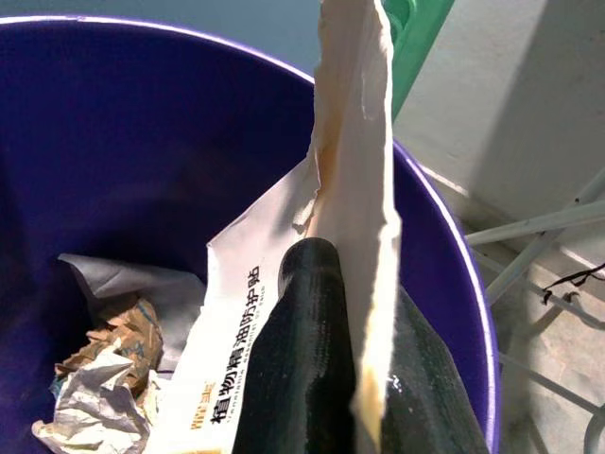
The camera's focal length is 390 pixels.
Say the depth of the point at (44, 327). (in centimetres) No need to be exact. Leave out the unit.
28
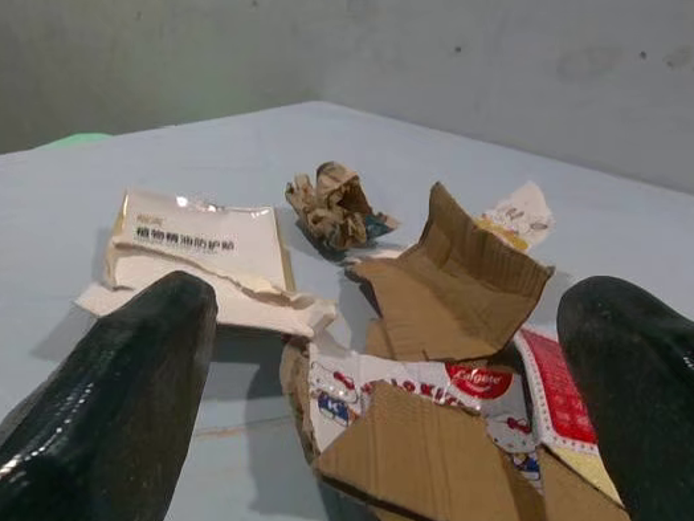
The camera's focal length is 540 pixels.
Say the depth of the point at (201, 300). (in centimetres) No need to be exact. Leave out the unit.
10
